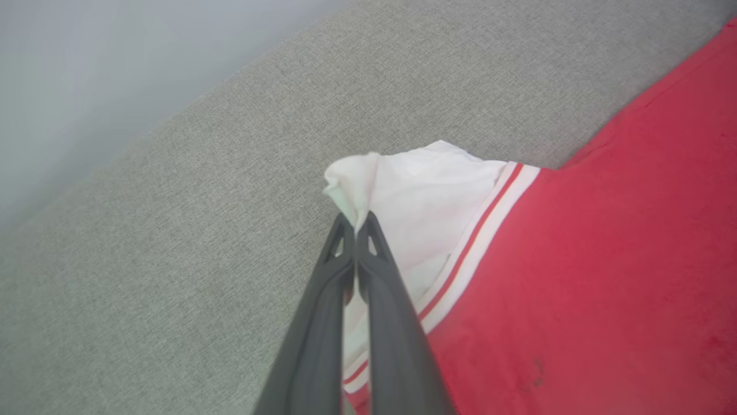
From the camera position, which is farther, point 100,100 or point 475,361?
point 100,100

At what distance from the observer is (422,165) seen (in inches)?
7.33

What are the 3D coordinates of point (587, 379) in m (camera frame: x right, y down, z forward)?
(0.128, 0.106, 0.156)

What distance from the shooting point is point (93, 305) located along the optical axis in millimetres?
185

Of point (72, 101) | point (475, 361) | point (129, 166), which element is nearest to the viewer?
point (475, 361)

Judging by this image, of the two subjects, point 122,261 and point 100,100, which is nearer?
point 122,261

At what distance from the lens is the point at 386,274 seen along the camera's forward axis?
3.04 inches

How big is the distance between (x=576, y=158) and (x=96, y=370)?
0.352 metres

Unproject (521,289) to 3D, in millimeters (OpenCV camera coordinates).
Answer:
(94, 56, 169)

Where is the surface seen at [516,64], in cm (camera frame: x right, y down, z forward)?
(11.7, -10.5, 21.6)

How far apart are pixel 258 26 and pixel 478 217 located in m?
0.354

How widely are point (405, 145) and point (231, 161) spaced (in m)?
0.131

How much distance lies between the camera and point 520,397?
0.502 feet

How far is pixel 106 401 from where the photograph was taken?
0.543 feet

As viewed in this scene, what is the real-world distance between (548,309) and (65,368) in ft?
1.038

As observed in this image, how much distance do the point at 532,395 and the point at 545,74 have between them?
22.0 cm

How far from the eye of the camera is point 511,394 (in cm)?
15.3

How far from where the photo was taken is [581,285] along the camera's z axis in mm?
169

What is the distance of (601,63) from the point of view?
213mm

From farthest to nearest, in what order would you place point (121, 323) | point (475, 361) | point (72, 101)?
point (72, 101)
point (121, 323)
point (475, 361)

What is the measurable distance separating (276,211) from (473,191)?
0.437 feet

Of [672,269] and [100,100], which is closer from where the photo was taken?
[672,269]

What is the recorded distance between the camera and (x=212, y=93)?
0.240 m
